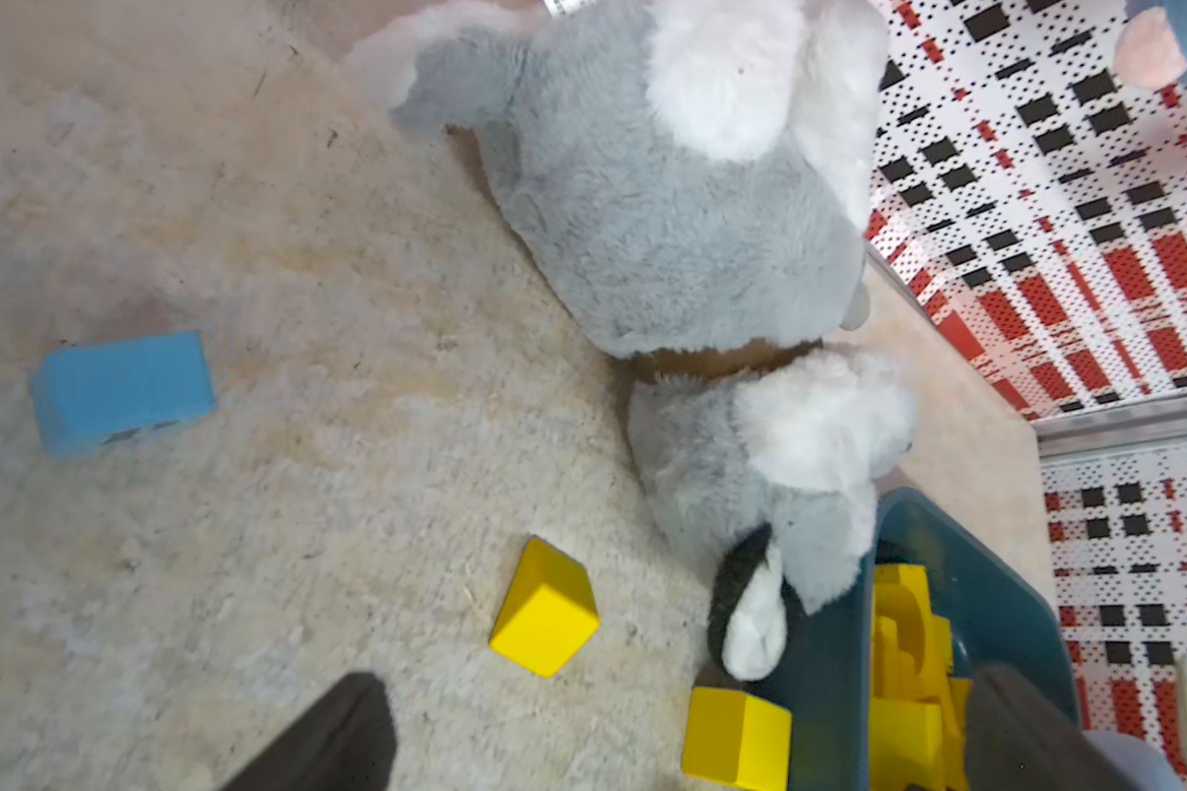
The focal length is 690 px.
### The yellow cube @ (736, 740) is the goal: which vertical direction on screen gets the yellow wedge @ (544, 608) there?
down

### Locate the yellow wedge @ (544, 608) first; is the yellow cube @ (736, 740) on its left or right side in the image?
right

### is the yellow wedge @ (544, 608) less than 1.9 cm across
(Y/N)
N

